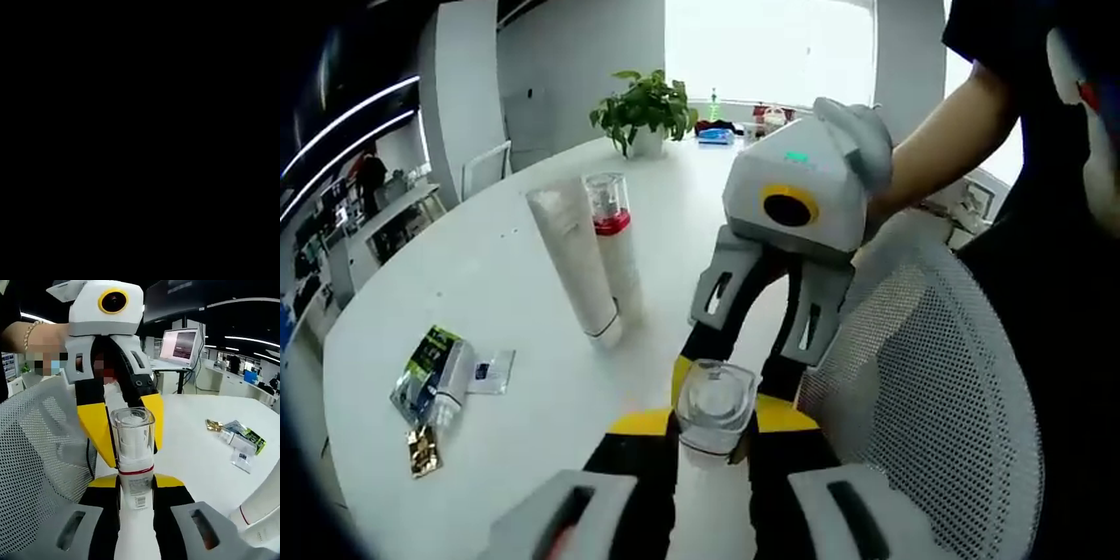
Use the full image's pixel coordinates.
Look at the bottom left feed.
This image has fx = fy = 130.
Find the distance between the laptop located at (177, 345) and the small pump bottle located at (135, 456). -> I'd say 783 mm.
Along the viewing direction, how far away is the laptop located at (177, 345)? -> I'd estimate 652 mm.
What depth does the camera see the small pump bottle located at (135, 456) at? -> It's about 84 mm away.
